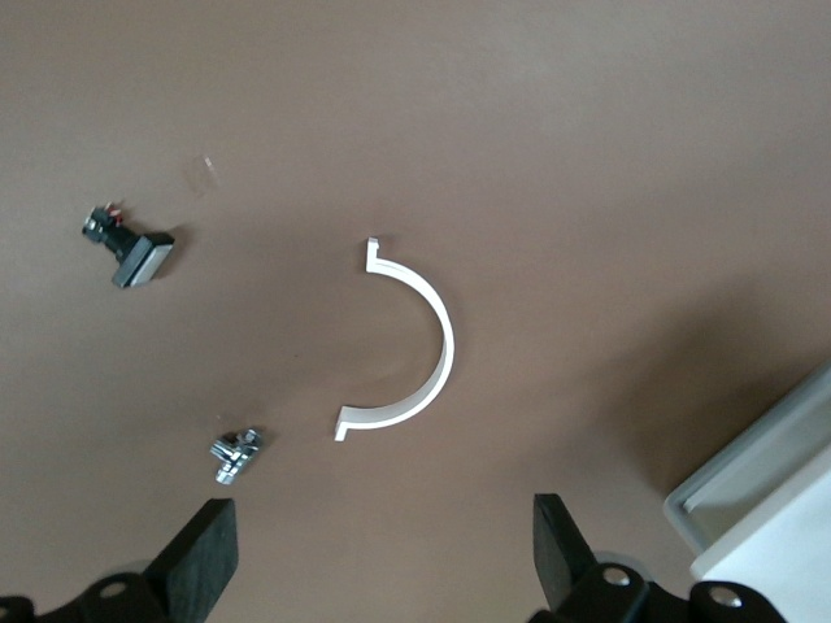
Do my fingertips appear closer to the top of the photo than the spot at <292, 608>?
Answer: Yes.
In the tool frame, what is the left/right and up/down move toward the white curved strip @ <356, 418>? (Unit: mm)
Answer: Left by 50 mm and down by 61 mm.
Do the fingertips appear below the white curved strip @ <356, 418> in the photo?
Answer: Yes.
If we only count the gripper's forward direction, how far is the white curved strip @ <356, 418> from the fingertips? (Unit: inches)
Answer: Roughly 12.2 in.
